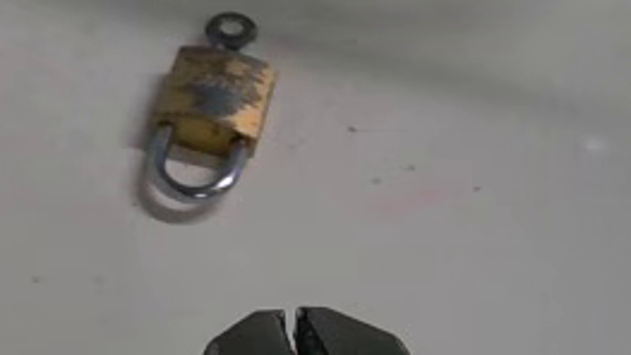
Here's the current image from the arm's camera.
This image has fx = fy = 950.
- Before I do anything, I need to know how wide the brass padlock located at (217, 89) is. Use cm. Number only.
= 2.4
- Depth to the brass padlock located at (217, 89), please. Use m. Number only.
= 0.203
